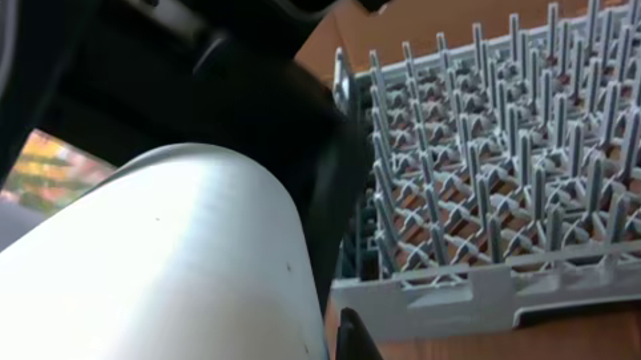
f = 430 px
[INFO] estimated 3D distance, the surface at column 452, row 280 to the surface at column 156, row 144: 29.5 centimetres
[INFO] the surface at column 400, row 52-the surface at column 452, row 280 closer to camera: the surface at column 452, row 280
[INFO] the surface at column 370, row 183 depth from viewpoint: 57.2 centimetres
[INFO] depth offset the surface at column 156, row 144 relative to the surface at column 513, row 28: -50.2 centimetres
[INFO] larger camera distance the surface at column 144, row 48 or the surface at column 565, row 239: the surface at column 565, row 239
